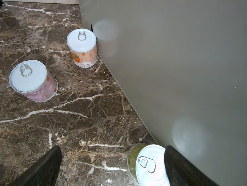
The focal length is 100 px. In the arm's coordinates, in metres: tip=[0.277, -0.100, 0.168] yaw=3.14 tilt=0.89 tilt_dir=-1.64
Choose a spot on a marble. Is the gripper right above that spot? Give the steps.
Marble: pixel (77, 120)
Going straight down, the gripper lands at: (105, 147)
Offset right in the image ≈ -0.069 m
Offset up in the image ≈ 0.057 m
Image right, in the arm's axes = (cos(yaw), sin(yaw)) = (cos(3.14), sin(3.14)) = (-1.000, 0.002)
Image up, in the arm's axes = (-sin(yaw), cos(yaw)) = (-0.002, -1.000)
Move = offset right * image right + offset up * image up = -0.069 * (-1.000, 0.002) + 0.057 * (-0.002, -1.000) = (0.069, -0.057) m
Goal = tip + move = (0.277, -0.100) + (0.069, -0.057) = (0.346, -0.157) m
Length of the move = sqrt(0.069^2 + (-0.057)^2) = 0.089 m
Lined up (within 0.02 m)? 0.089 >= 0.02, so no
